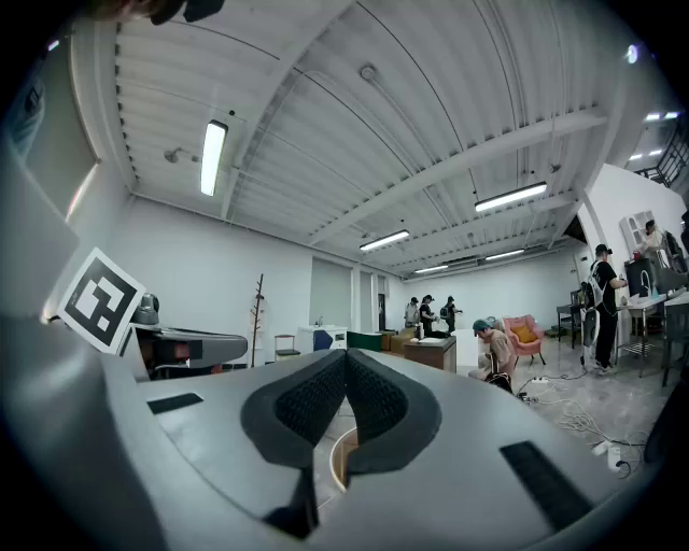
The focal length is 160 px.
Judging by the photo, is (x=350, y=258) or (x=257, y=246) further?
(x=350, y=258)

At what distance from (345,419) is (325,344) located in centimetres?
143.2

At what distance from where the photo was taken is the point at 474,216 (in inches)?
107.16

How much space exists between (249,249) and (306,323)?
204.3cm

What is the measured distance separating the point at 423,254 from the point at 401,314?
230.8 centimetres

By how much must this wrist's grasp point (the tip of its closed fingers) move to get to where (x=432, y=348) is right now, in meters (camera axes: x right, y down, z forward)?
(0.940, 0.790, 1.414)

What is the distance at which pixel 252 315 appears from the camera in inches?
109.51

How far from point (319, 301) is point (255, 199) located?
2693 millimetres

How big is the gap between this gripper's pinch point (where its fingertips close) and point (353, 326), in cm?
480.3

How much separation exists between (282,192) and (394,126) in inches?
70.58

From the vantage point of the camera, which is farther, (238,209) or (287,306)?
(287,306)

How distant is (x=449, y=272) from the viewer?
15.898 ft

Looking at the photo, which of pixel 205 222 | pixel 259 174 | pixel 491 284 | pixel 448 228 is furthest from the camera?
pixel 491 284

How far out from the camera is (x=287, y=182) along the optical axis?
2118 millimetres

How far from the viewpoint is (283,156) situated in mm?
1681

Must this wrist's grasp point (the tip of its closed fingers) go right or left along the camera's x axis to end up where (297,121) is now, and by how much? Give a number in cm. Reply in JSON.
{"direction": "left", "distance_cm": 46.6}

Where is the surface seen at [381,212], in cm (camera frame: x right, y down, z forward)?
(67.5, -105.5, 287.0)

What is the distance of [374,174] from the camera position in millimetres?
2023

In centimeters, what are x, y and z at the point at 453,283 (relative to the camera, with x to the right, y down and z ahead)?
(367.4, 47.3, 489.1)

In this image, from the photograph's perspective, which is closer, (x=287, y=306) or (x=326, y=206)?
(x=326, y=206)

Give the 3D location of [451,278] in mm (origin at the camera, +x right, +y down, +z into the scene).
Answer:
(3647, 295, 4983)

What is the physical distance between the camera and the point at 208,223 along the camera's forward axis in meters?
2.55

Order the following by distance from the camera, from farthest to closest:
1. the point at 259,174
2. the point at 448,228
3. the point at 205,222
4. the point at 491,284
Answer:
the point at 491,284, the point at 448,228, the point at 205,222, the point at 259,174

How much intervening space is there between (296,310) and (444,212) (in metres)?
3.66

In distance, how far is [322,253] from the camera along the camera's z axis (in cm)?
436.7

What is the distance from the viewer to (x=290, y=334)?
3210mm

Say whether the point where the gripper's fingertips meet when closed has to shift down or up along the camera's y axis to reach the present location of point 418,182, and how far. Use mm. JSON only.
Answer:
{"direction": "up", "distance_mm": 1199}
